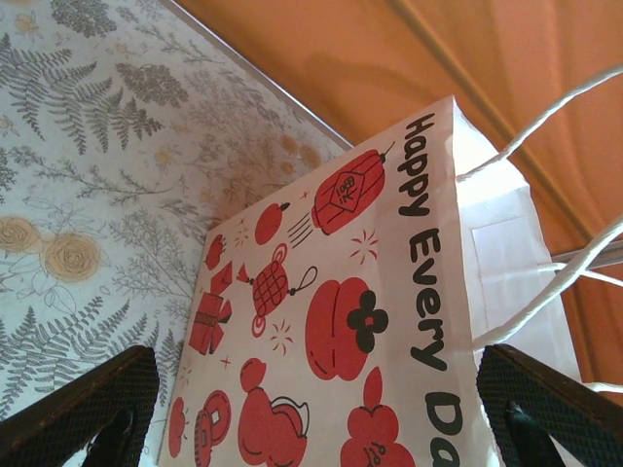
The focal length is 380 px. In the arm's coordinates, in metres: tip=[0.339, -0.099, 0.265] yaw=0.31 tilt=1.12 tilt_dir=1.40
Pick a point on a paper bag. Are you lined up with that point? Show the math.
Paper bag: pixel (327, 355)
Spot straight below the gripper: (65, 398)
Gap right in the image ≈ 0.077 m
Gap up in the image ≈ 0.017 m
Image right, in the arm's axes = (cos(yaw), sin(yaw)) = (cos(0.31), sin(0.31)) = (0.952, 0.305)
Image up, in the arm's axes = (-sin(yaw), cos(yaw)) = (-0.305, 0.952)
Move = gap right * image right + gap up * image up = 0.077 * (0.952, 0.305) + 0.017 * (-0.305, 0.952) = (0.068, 0.040) m
New position = tip + move = (0.339, -0.099) + (0.068, 0.040) = (0.407, -0.059) m
Length of the move = sqrt(0.068^2 + 0.040^2) = 0.079 m
Lined up (within 0.02 m)? 0.079 >= 0.02, so no
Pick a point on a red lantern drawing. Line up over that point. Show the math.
Red lantern drawing: pixel (345, 195)
Spot straight below the gripper: (65, 398)
Gap right in the image ≈ 0.082 m
Gap up in the image ≈ 0.114 m
Image right, in the arm's axes = (cos(yaw), sin(yaw)) = (cos(0.31), sin(0.31)) = (0.952, 0.305)
Image up, in the arm's axes = (-sin(yaw), cos(yaw)) = (-0.305, 0.952)
Move = gap right * image right + gap up * image up = 0.082 * (0.952, 0.305) + 0.114 * (-0.305, 0.952) = (0.043, 0.134) m
New position = tip + move = (0.339, -0.099) + (0.043, 0.134) = (0.382, 0.035) m
Length of the move = sqrt(0.043^2 + 0.134^2) = 0.141 m
Lined up to begin with (within 0.02 m)? 0.141 >= 0.02, so no
